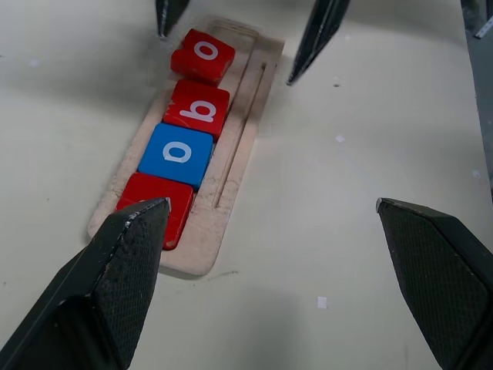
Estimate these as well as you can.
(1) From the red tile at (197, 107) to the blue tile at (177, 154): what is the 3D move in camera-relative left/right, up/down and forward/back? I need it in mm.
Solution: left: 8 millimeters, down: 27 millimeters and back: 13 millimeters
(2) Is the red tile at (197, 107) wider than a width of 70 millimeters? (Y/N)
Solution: N
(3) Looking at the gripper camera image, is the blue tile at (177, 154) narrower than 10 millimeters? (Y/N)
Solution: N
